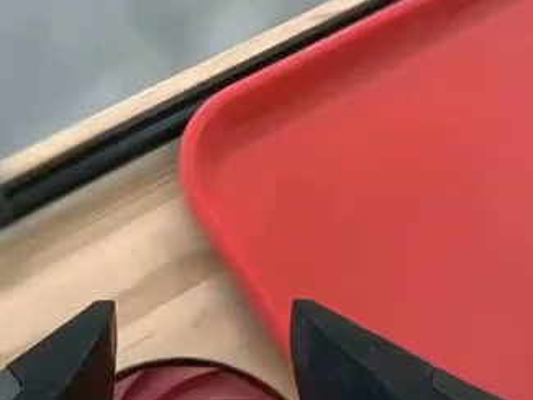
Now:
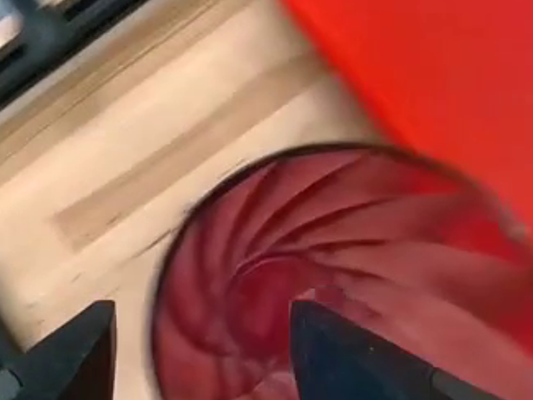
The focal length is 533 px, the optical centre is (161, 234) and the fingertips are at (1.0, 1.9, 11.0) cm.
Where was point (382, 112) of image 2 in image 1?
[265, 305]
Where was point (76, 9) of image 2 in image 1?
[18, 187]
